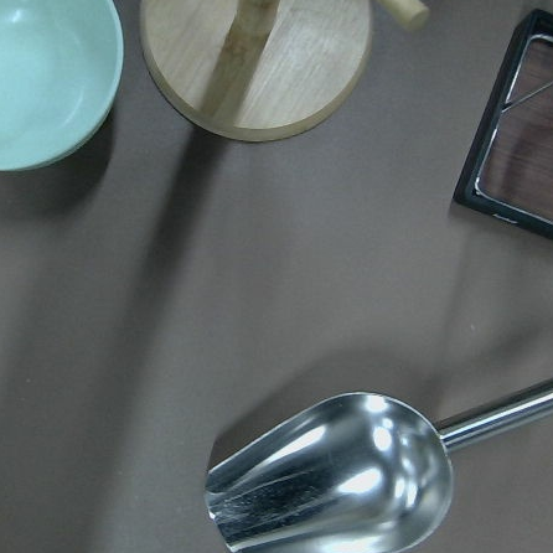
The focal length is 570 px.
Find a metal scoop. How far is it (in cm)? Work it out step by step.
Position in the image: (346, 482)
Edge pixels: (397, 400), (421, 540)
Apparent span = √((421 - 397)² + (540 - 400)²) = 142 px
Actual span ≈ 8.2 cm
Distance from the camera = focal length × actual span / apparent span = 570 × 8.2 / 142 = 32.9 cm
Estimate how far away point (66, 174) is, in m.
0.369
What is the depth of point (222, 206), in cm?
37.2
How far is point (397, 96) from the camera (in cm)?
37.7
